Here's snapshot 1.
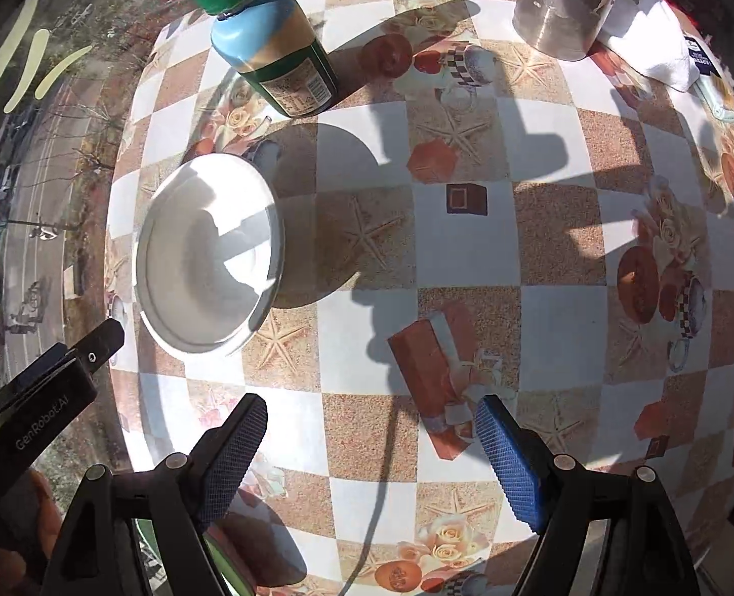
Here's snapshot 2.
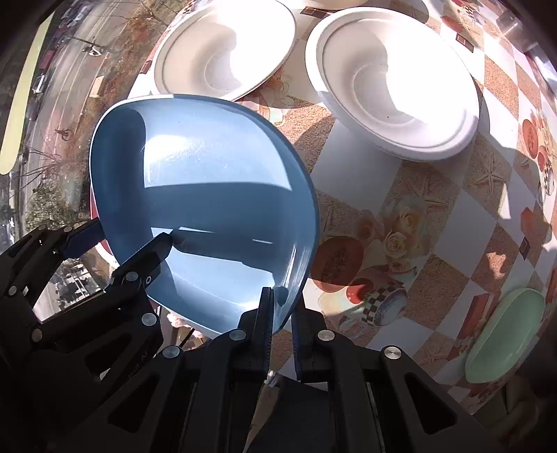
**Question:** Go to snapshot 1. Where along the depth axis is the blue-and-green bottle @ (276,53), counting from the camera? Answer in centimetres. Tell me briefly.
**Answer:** Looks like 13.3 cm.

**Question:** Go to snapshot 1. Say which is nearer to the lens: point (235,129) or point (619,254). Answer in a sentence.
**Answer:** Pretty sure it's point (619,254).

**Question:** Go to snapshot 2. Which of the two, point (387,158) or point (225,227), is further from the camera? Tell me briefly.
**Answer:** Point (387,158), by depth.

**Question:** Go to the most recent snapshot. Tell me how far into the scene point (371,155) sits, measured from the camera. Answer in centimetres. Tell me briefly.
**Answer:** Close to 16.7 cm.

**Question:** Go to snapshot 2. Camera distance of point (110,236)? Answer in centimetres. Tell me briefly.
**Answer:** Somewhere near 14.5 cm.

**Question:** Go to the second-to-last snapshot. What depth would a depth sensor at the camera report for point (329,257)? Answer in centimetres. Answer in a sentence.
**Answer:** It's about 21.0 cm away.

